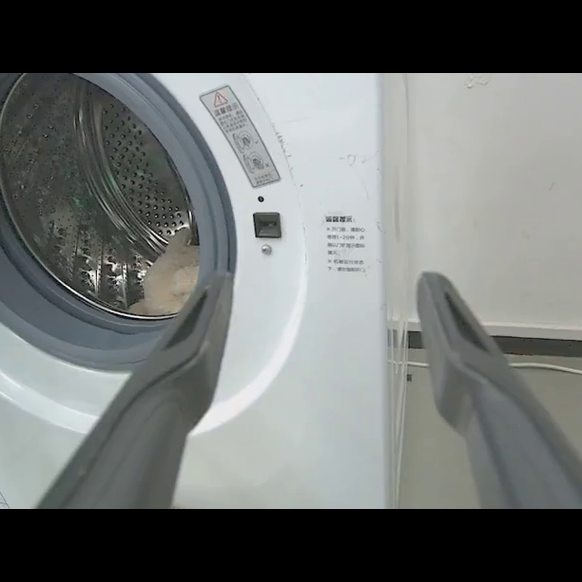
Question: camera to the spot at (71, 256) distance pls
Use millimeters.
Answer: 629

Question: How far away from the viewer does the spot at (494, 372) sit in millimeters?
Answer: 86

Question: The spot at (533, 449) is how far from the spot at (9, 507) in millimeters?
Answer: 797

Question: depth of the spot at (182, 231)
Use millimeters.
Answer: 714

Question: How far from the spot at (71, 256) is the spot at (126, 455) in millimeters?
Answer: 624

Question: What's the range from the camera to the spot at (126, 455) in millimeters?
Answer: 70

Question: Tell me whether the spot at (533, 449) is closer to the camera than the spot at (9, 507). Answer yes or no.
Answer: yes

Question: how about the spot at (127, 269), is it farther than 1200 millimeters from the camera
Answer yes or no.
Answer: no

